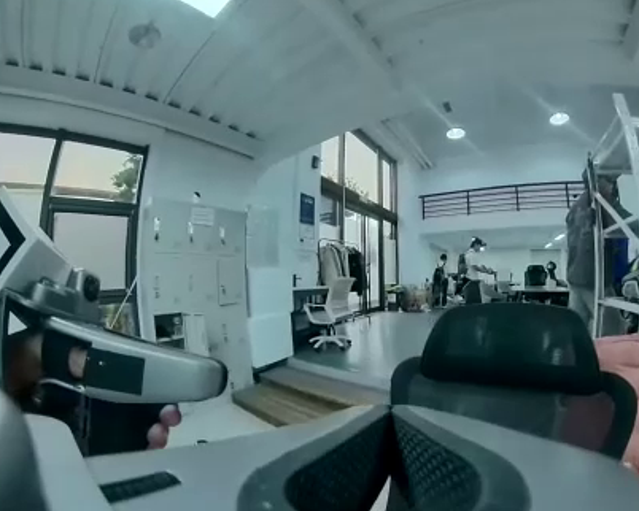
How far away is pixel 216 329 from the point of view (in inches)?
84.25

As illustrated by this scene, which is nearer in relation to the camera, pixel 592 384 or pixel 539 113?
pixel 592 384

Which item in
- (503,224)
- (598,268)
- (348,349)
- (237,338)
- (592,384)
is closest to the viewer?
(592,384)

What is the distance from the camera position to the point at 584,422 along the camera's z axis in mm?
188

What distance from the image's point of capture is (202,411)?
6.130 ft

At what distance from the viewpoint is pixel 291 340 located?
8.849 ft

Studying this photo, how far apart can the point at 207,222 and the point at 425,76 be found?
217.5cm

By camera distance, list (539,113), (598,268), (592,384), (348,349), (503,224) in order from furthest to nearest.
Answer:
(503,224), (539,113), (348,349), (598,268), (592,384)

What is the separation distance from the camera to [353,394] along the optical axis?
1765 millimetres

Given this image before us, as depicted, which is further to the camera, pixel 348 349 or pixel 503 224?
pixel 503 224

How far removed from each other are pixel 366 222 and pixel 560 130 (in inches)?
208.93

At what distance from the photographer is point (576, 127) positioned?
3268 millimetres

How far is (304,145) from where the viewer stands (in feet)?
8.405

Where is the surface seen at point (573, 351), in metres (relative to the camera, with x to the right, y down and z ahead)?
(0.411, 0.151, 0.231)

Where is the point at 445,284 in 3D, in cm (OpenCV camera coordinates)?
(312.9, 69.1, 537.3)

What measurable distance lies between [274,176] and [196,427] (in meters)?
2.928

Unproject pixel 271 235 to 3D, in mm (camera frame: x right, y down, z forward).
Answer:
(-562, -232, 2870)

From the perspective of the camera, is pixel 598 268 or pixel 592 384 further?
pixel 598 268

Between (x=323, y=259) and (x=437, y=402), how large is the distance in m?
3.342

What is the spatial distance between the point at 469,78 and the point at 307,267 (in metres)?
2.945

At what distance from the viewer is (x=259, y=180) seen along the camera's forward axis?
3.127 meters

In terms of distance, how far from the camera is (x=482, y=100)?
378.6 cm

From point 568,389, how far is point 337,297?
8.401 feet
